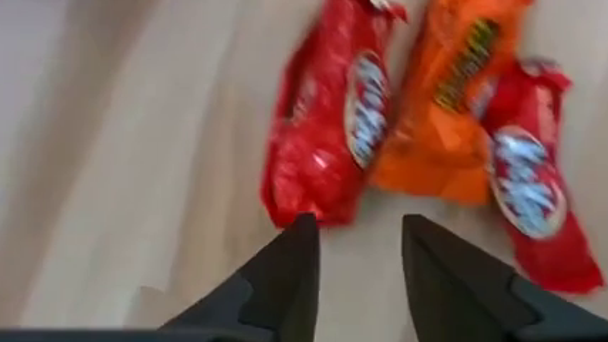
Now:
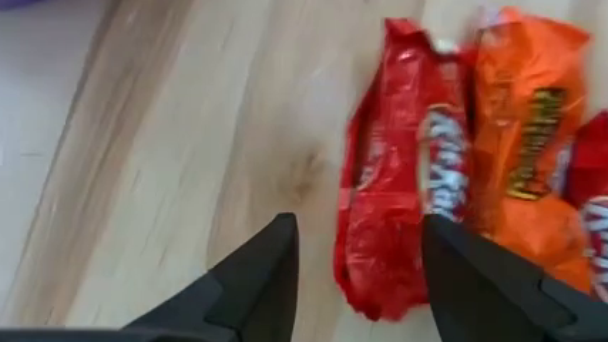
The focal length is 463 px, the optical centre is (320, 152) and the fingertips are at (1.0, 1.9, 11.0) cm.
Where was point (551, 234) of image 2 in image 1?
[463, 142]
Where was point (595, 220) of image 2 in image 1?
[503, 147]
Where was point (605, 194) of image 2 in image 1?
[512, 124]
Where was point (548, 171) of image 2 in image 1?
[471, 97]
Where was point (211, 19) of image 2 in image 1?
out of view
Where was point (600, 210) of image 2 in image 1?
[508, 139]
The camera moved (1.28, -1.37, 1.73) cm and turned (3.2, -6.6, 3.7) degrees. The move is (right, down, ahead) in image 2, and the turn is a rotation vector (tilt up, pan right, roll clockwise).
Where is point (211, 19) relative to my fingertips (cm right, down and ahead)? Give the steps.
In image 1: out of view, so can't triangulate
Depth ~ 12.8 cm
Right of the camera = (x - centre x) * depth / focal length = (211 - 320) * 12.8 / 463 = -3.0 cm
Down from the camera = (y - centre y) * depth / focal length = (19 - 152) * 12.8 / 463 = -3.7 cm
Offset = (right, down, depth) - fingertips = (-3.0, -3.7, 12.8) - (1.0, 1.9, 11.0) = (-4.0, -5.6, 1.8) cm
Would closing now pinch that exact spot? no
